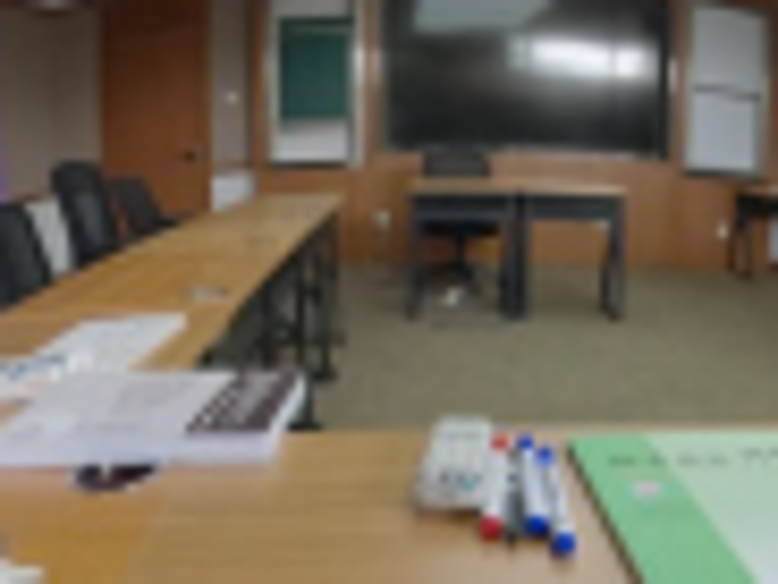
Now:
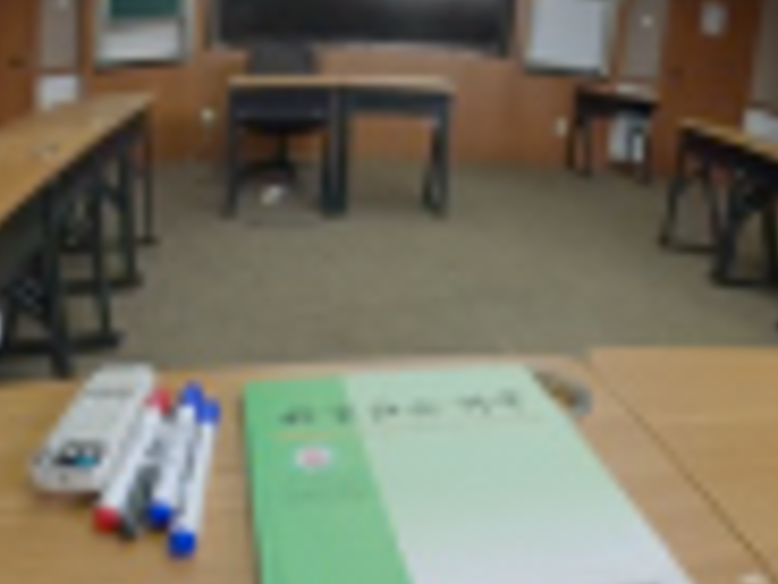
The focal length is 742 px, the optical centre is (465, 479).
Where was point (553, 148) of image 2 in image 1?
[715, 251]
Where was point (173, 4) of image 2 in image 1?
[342, 106]
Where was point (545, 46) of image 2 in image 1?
[702, 149]
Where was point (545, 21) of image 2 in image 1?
[699, 123]
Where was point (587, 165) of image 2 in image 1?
[748, 267]
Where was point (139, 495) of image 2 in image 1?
[517, 510]
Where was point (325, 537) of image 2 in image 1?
[676, 541]
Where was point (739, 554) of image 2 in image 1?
out of view
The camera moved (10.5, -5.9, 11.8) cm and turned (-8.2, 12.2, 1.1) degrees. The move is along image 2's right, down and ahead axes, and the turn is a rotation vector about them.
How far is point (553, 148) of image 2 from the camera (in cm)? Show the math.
Same point in image 1: (715, 251)
Lens distortion: too large to triangulate
Estimated depth ~ 582.4 cm
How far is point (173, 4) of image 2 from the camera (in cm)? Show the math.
Same point in image 1: (342, 106)
Lens distortion: too large to triangulate
Estimated depth ~ 426.3 cm
